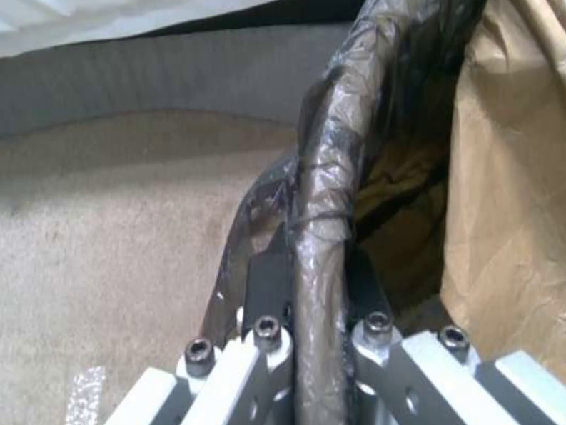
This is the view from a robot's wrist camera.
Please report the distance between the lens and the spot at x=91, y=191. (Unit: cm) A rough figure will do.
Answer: About 68 cm
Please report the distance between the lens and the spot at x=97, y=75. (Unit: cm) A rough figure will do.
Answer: About 70 cm
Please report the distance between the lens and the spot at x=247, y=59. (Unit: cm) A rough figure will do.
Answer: About 64 cm
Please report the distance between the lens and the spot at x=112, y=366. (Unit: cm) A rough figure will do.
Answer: About 52 cm
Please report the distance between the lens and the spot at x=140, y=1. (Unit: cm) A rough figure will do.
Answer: About 48 cm
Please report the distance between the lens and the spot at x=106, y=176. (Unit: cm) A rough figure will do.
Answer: About 69 cm
